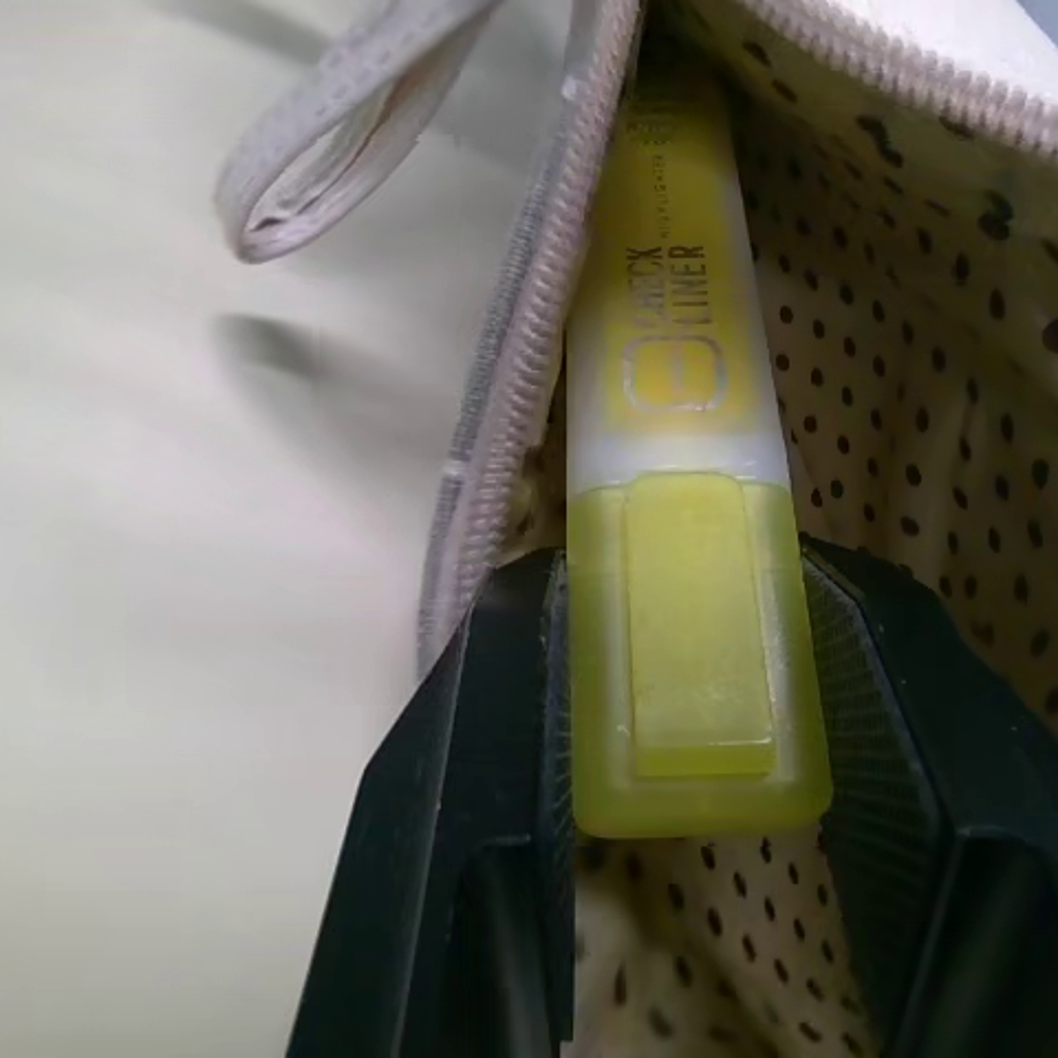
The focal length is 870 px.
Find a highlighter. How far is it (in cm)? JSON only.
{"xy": [693, 673], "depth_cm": 8.2}
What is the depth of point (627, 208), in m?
0.11
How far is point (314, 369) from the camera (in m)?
0.16
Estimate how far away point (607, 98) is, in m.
0.09
